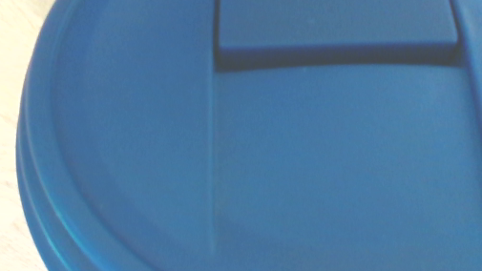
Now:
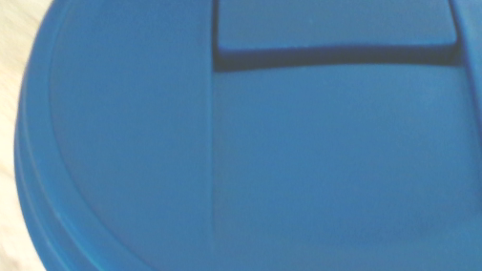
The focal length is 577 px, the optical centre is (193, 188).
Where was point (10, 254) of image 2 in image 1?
out of view
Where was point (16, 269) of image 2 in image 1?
out of view
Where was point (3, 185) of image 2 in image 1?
out of view
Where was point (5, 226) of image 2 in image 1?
out of view
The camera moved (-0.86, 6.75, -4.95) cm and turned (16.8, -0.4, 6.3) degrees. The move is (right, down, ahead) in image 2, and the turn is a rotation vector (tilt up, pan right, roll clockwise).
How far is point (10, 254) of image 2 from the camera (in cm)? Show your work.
Match in image 1: out of view, so can't triangulate
Depth by eye ~ 39.6 cm
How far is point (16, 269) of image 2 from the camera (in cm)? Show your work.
Match in image 1: out of view, so can't triangulate
Depth by eye ~ 39.8 cm
